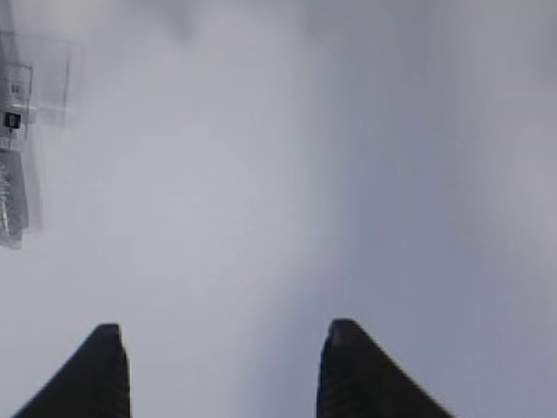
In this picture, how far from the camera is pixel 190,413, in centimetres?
about 27.8 centimetres
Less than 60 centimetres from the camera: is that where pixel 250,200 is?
yep
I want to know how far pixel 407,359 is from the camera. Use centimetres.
about 27.4 centimetres
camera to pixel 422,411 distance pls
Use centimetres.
about 9.0 centimetres
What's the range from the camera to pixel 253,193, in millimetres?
about 247 millimetres
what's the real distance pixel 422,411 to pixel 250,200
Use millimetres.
about 163 millimetres
